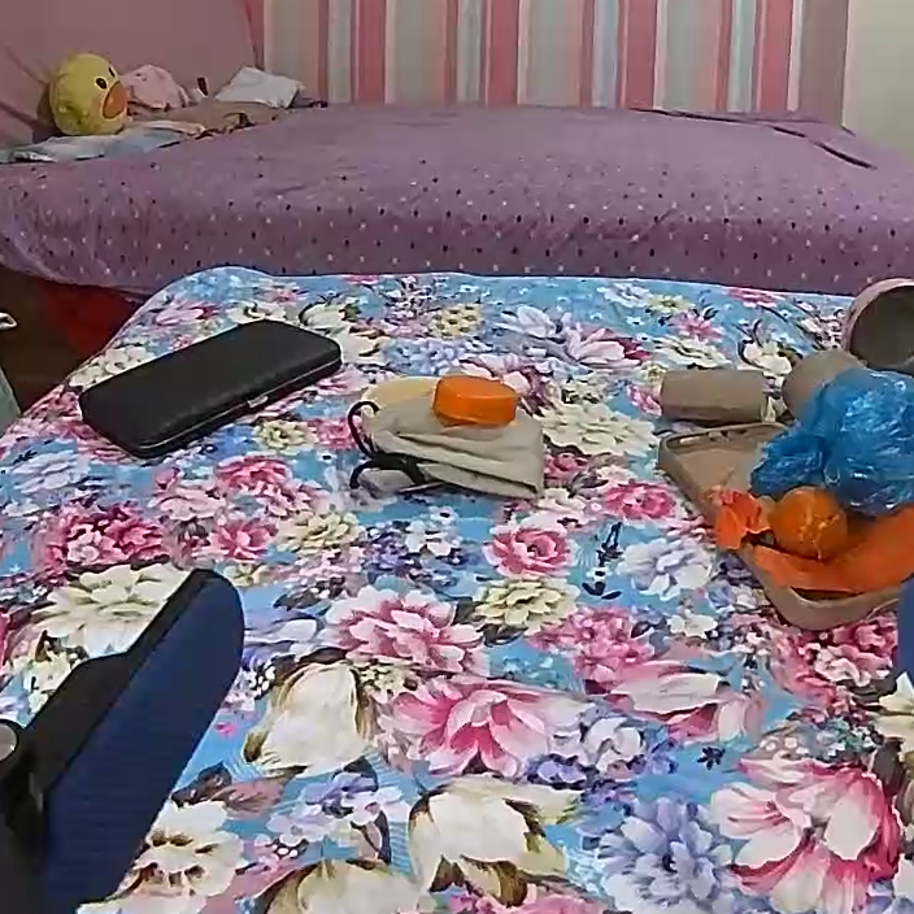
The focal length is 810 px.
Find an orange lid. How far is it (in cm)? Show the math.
Location: (475, 401)
Edges: (434, 397), (516, 405)
Span in pixels = sqrt((516 - 434)^2 + (405 - 397)^2) = 82 px
Real span: about 3.9 cm
Depth = focal length * real span / span in pixels = 810 * 3.9 / 82 = 38.5 cm
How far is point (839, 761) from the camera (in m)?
0.212
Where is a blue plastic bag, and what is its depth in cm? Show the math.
Location: (873, 436)
Edges: (846, 509), (873, 370)
Span in pixels = sqrt((873 - 846)^2 + (509 - 370)^2) = 142 px
Real span: about 5.8 cm
Depth = focal length * real span / span in pixels = 810 * 5.8 / 142 = 33.1 cm
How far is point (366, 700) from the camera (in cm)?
22.5
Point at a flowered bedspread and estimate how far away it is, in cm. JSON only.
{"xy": [548, 876], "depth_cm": 18.1}
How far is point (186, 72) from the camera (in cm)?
240.8
